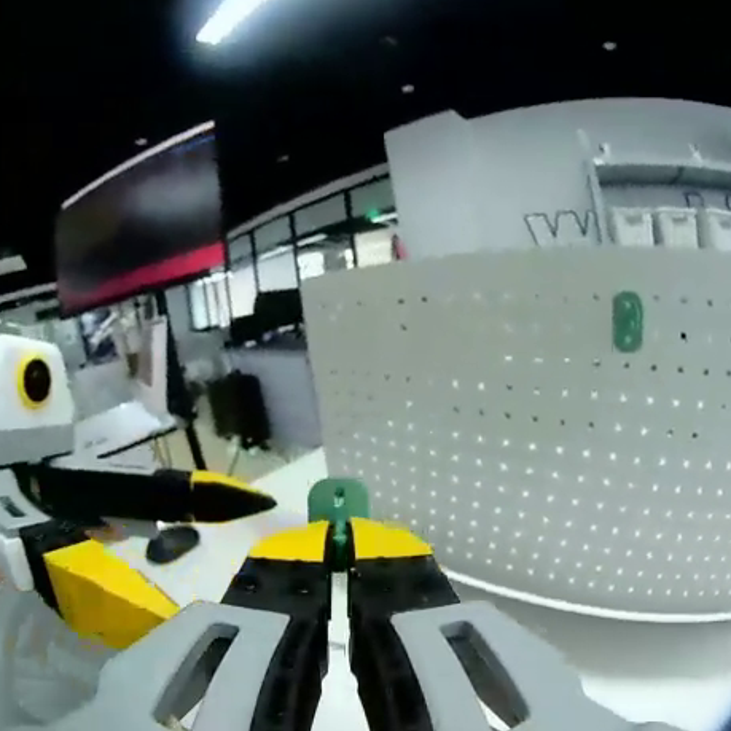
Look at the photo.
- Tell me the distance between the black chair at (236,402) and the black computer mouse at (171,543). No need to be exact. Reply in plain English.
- Roughly 2.21 metres in a straight line.
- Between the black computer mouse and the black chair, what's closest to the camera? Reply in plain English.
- The black computer mouse, by the look of it.
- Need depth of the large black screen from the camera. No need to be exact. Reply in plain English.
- That's 0.61 metres.
